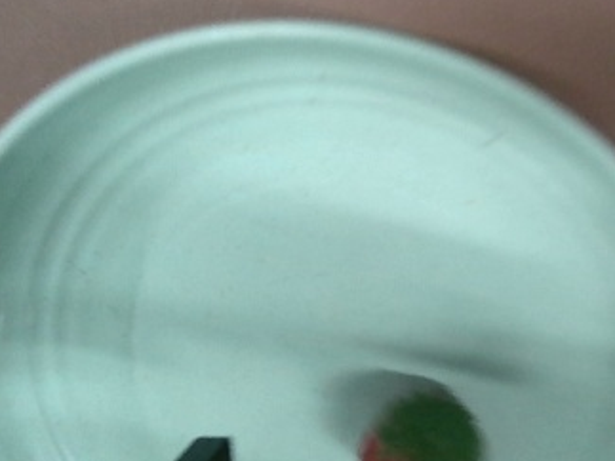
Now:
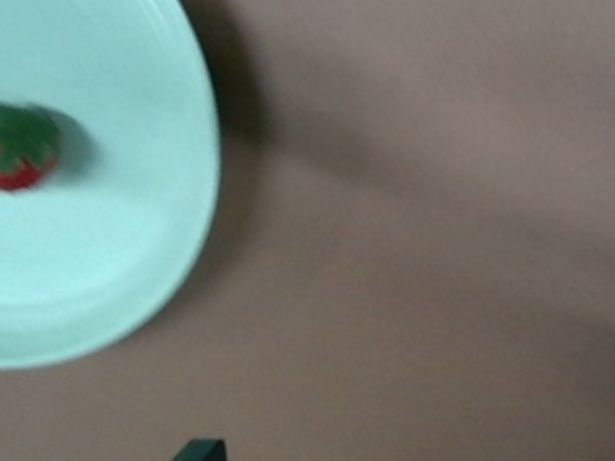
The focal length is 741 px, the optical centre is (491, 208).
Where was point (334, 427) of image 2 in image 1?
out of view
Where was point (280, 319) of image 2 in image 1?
out of view
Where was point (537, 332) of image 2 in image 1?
out of view
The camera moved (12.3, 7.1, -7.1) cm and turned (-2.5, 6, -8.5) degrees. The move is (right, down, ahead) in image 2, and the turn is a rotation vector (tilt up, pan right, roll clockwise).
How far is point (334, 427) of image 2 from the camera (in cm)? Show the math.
In image 1: out of view, so can't triangulate
Depth by eye ≈ 32.4 cm
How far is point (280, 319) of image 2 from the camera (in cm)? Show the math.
In image 1: out of view, so can't triangulate
Depth by eye ≈ 30.4 cm
